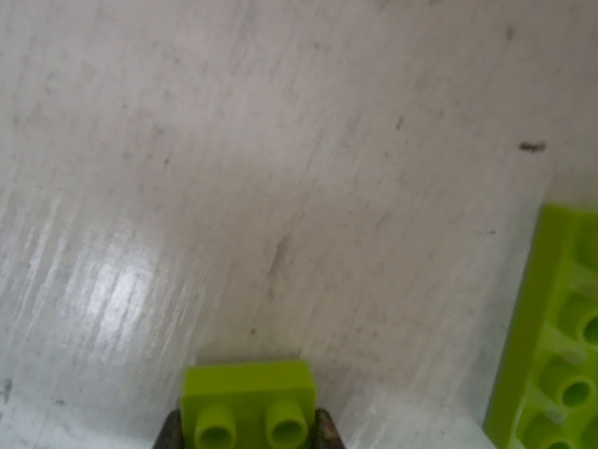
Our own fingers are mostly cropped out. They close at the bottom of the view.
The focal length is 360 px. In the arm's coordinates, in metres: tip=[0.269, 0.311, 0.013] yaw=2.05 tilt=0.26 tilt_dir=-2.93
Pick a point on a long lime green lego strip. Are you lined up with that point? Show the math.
Long lime green lego strip: pixel (248, 390)
Where the gripper would land: (250, 435)
Gap right in the picture ≈ -0.001 m
Gap up in the picture ≈ 0.017 m
Picture right, in the arm's axes = (cos(yaw), sin(yaw)) = (cos(2.05), sin(2.05)) = (-0.461, 0.887)
Picture up, in the arm's axes = (-sin(yaw), cos(yaw)) = (-0.887, -0.461)
Move = gap right * picture right + gap up * picture up = -0.001 * (-0.461, 0.887) + 0.017 * (-0.887, -0.461) = (-0.015, -0.009) m
Goal = tip + move = (0.269, 0.311) + (-0.015, -0.009) = (0.254, 0.302) m
Distance to move = sqrt((-0.015)^2 + (-0.009)^2) = 0.017 m
Lined up (within 0.02 m)? 0.017 < 0.02, so yes
